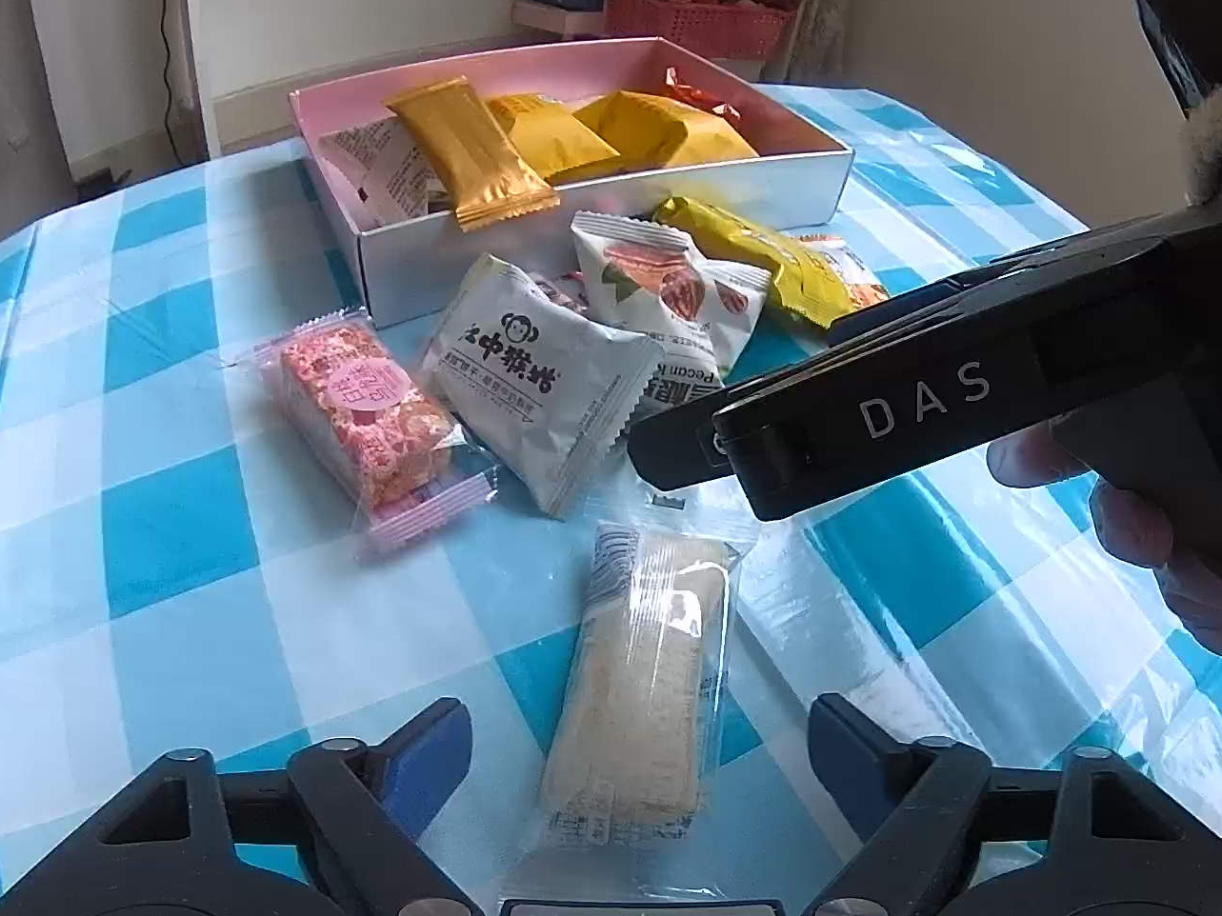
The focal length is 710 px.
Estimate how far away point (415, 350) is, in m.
0.261
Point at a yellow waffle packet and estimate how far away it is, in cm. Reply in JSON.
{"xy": [488, 182], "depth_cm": 24.2}
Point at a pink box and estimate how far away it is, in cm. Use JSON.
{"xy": [408, 268], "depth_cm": 24.9}
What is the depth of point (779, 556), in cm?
22.6
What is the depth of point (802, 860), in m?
0.171
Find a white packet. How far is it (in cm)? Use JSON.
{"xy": [646, 276], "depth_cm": 22.1}
